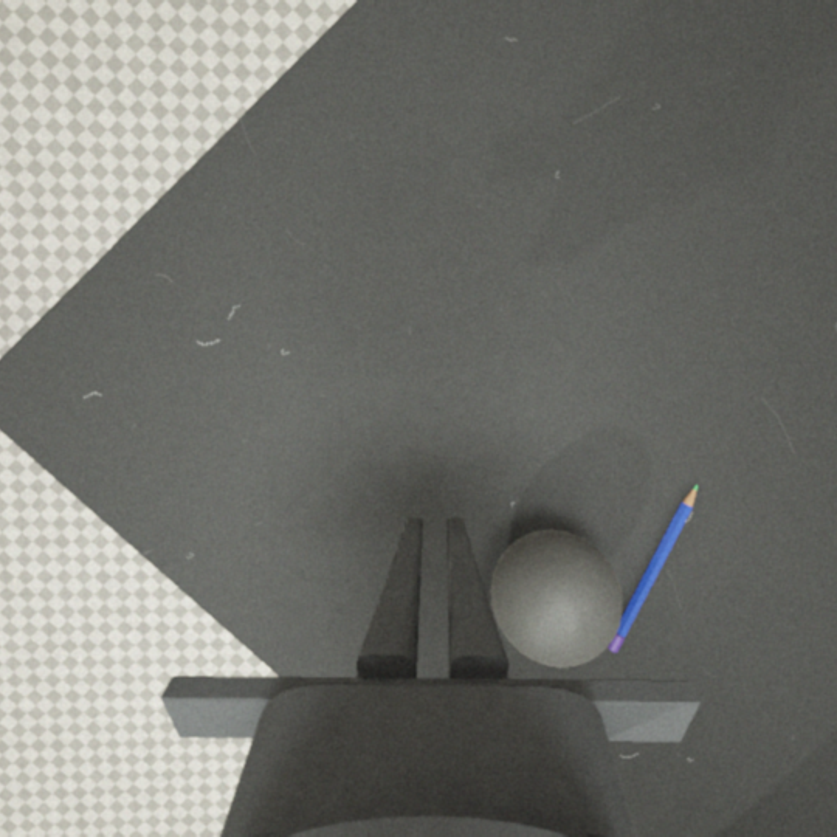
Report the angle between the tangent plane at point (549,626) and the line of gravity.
68°.
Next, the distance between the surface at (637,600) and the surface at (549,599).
102mm.
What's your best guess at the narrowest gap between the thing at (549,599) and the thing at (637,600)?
36mm.
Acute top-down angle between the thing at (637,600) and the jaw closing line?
66°.
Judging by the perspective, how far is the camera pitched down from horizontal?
84°.
